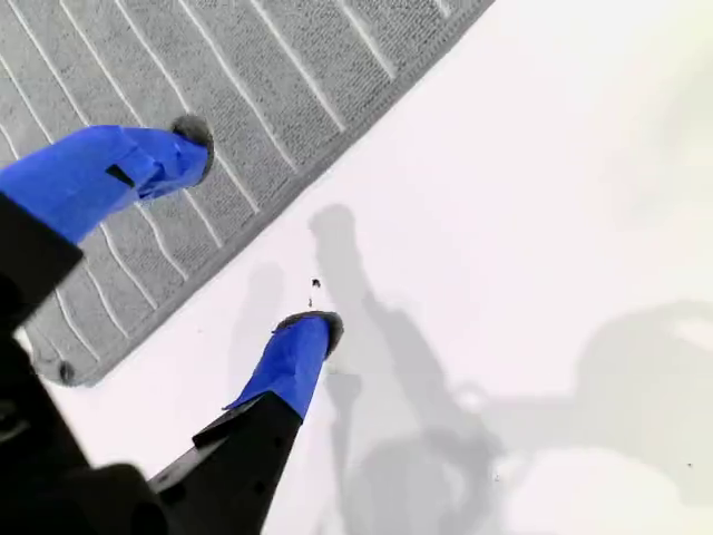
What's the camera's distance to the towel at (279, 56)?

191 millimeters

Which is at less depth: the table at (368, 290) or pixel (694, 83)?

Pixel (694, 83)

Could you check which is nearer to the camera, pixel (312, 475) or pixel (653, 516)?

Pixel (653, 516)

If I drew a straight line from the towel at (279, 56) to the table at (368, 290), how long would it be?

94 millimeters

